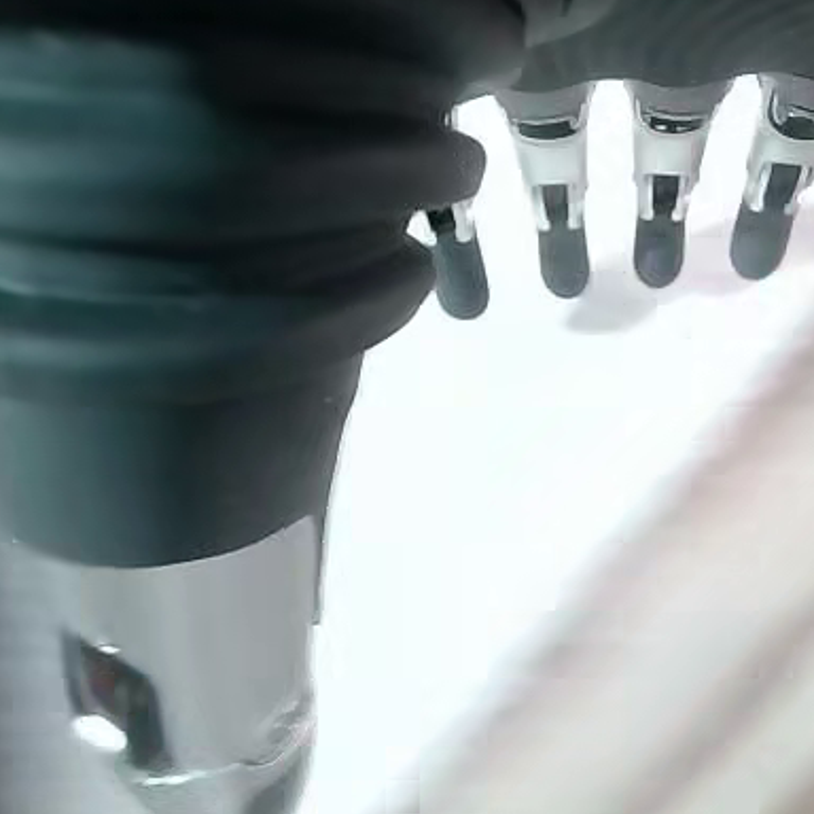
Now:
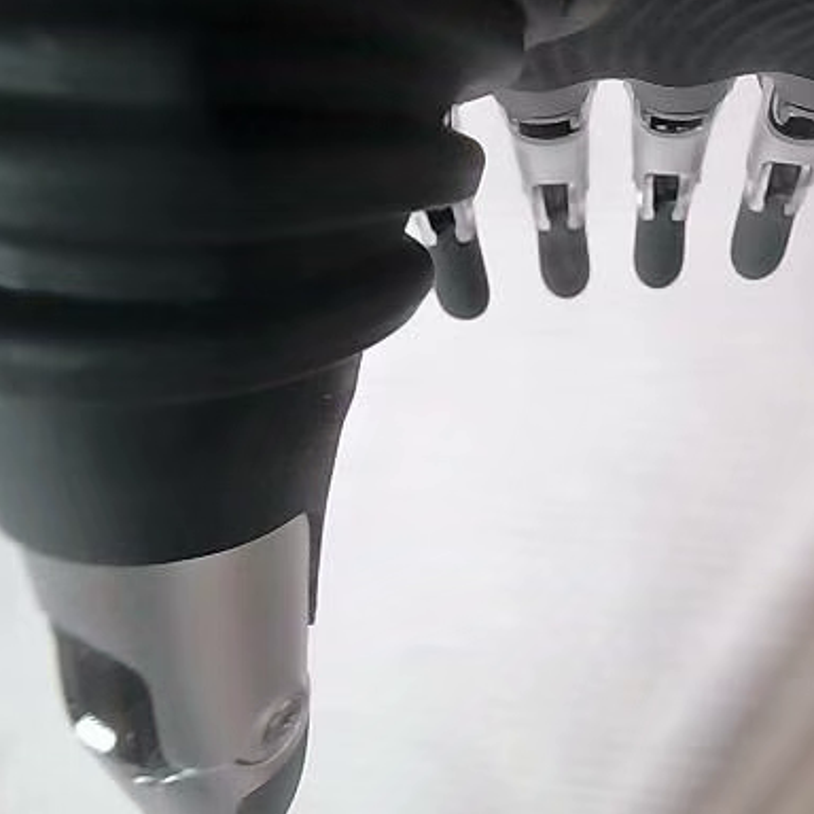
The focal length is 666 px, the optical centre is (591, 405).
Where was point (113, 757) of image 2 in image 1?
on the gripper
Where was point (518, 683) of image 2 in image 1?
[483, 590]
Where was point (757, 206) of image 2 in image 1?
on the gripper
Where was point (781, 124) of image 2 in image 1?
on the gripper
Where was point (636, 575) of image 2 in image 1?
[651, 480]
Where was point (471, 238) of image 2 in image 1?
on the gripper
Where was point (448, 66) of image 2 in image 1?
on the gripper
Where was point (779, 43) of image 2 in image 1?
on the gripper
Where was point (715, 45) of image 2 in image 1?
on the gripper
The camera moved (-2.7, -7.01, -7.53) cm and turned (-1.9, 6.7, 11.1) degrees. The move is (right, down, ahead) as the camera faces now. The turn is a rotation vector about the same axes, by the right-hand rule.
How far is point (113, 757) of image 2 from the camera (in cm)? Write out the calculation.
Same point in image 1: it moves with the camera, so can't triangulate
Estimated depth ≈ 7.1 cm
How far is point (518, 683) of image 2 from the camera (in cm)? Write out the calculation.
Same point in image 1: (483, 590)
Lens distortion: small
Without the rotation = (483, 590) rotated by (1.9, -6.7, -11.1) degrees = (440, 596)
Shift in y = 596 − 683 = -87 px
Pixels from centre = 596 − 405 = 191 px
Depth = (focal length × move down − pixels from centre × move ahead) / shift = (666 × (-7.01) − 191 × (-7.53)) / (-87) = (-4668.66 − (-1438.23)) / (-87) = -3230.43 / (-87) = 37.1 cm
